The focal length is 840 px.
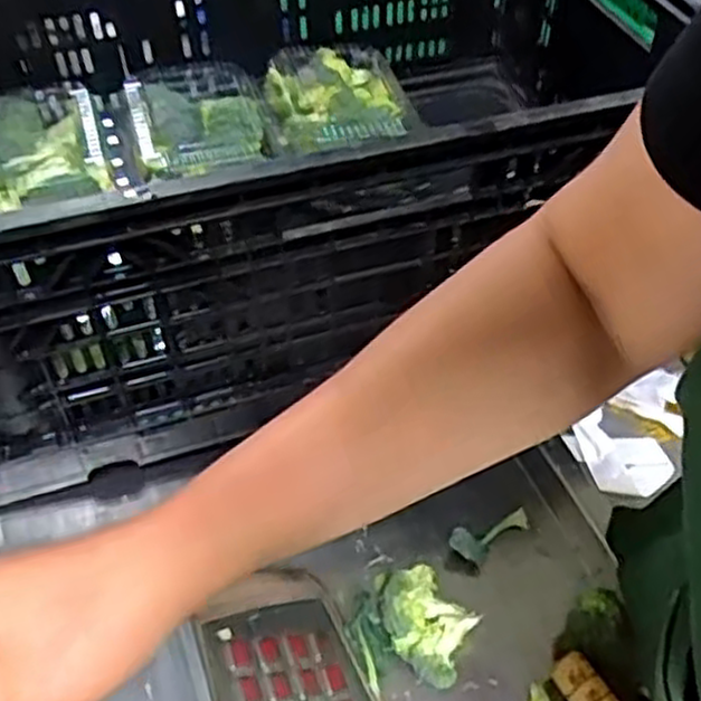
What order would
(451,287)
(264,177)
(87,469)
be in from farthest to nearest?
1. (87,469)
2. (264,177)
3. (451,287)

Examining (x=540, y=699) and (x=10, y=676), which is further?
(x=540, y=699)

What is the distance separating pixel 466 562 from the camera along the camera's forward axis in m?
0.59

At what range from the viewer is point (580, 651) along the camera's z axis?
0.53 m

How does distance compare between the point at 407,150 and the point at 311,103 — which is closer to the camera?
the point at 407,150

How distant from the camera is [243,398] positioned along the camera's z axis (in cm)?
61.1

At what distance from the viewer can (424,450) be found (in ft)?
1.15

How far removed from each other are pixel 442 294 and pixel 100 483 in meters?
0.34

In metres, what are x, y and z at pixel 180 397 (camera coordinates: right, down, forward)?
(-0.117, 0.032, 0.590)

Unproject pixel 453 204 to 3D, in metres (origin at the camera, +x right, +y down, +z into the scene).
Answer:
(0.068, -0.096, 0.543)

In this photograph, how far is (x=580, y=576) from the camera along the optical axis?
597mm

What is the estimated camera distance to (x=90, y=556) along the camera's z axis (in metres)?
0.31

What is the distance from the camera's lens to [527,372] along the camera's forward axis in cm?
35.3

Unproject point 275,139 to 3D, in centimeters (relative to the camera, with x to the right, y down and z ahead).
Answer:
(-6.7, -19.2, 75.7)

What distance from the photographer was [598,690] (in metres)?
0.51

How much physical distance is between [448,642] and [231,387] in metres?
0.23

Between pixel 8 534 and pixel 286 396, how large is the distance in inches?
8.45

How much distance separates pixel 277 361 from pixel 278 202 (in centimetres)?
14.5

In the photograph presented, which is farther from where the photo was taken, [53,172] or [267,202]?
[53,172]

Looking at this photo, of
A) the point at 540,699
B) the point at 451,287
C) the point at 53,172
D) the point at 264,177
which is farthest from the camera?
the point at 53,172

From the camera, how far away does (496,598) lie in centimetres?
59.7

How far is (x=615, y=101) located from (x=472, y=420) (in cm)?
27.3

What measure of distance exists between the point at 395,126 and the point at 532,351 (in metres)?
0.44
